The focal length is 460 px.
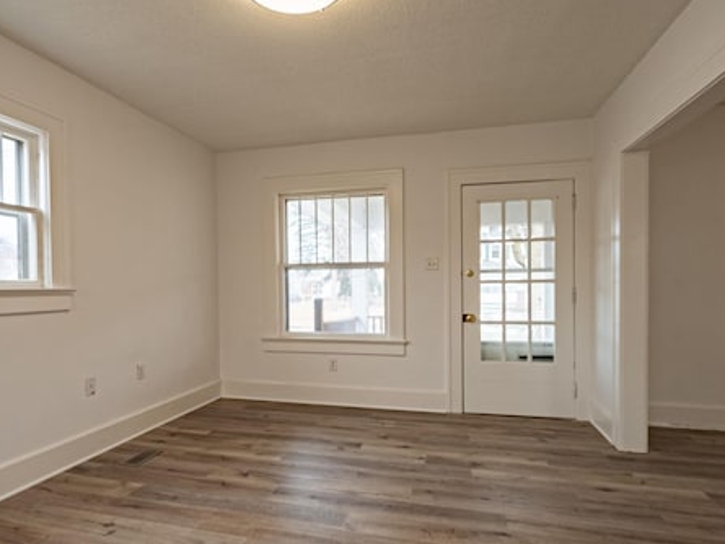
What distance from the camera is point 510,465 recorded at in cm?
295

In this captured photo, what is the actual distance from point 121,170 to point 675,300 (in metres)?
4.39

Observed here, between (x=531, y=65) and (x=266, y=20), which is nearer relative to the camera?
(x=266, y=20)

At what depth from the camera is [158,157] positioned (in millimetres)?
3734

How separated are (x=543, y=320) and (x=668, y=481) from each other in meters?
1.56

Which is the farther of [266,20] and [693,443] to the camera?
[693,443]

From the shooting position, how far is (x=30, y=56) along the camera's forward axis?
256 cm

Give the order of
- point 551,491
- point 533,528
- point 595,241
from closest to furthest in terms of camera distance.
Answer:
point 533,528 → point 551,491 → point 595,241

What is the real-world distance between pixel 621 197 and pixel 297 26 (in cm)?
236

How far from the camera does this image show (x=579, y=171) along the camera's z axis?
4040 mm

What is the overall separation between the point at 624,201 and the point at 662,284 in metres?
1.06

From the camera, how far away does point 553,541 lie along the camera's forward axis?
2065 millimetres

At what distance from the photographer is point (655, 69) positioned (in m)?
2.80

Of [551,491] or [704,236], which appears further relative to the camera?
[704,236]

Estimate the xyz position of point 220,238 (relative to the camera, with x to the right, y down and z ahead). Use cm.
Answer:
(-147, -34, 464)

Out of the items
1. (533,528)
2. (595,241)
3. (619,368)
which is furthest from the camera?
(595,241)

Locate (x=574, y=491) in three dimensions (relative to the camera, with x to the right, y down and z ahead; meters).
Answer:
(1.16, 1.21, 2.60)

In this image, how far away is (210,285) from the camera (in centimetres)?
450

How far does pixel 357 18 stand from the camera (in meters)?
2.42

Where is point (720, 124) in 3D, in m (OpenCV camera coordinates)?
(2.70, -1.11, 3.80)

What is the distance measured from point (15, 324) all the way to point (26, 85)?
1369 millimetres

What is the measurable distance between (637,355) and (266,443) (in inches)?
103

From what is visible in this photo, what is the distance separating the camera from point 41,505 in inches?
86.9
